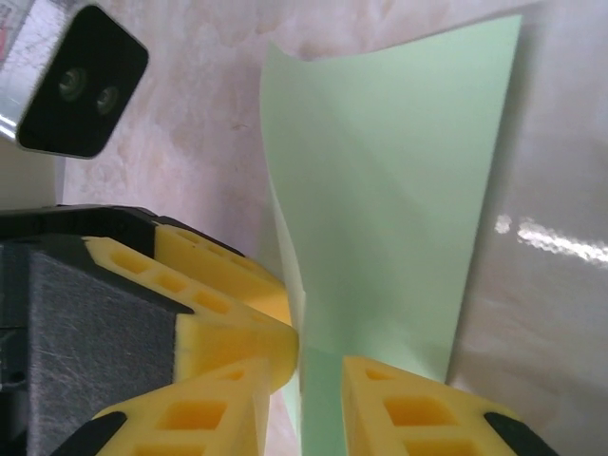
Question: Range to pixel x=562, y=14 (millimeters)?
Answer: Around 80 mm

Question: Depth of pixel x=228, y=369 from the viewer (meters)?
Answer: Around 0.081 m

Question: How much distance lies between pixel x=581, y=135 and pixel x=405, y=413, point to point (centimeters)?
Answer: Around 6.8 cm

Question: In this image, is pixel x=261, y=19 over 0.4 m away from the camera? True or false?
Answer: False

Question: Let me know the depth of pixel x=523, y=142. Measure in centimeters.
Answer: Around 8.5 cm

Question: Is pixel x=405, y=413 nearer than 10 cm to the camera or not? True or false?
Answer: True

